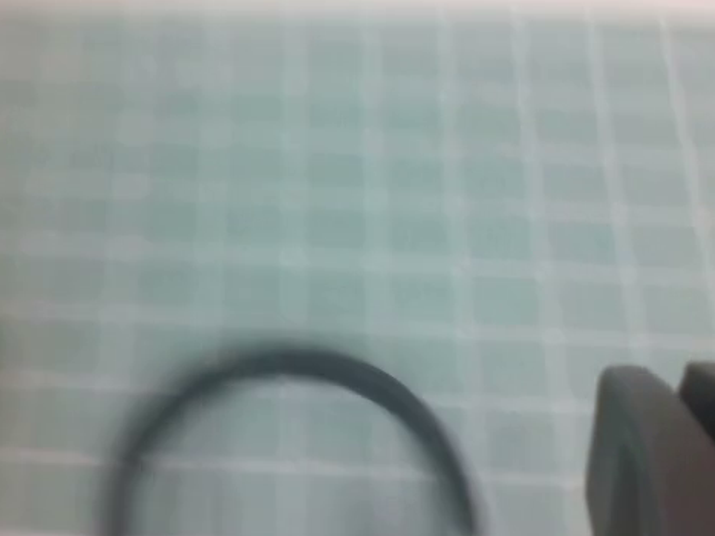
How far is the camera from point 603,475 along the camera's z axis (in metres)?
0.108

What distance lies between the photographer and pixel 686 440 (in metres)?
0.096

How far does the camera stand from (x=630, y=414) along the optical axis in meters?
0.102

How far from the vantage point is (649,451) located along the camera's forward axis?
94mm

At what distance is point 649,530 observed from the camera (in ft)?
0.269

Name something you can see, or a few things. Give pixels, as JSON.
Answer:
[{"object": "headphones", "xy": [313, 363]}]
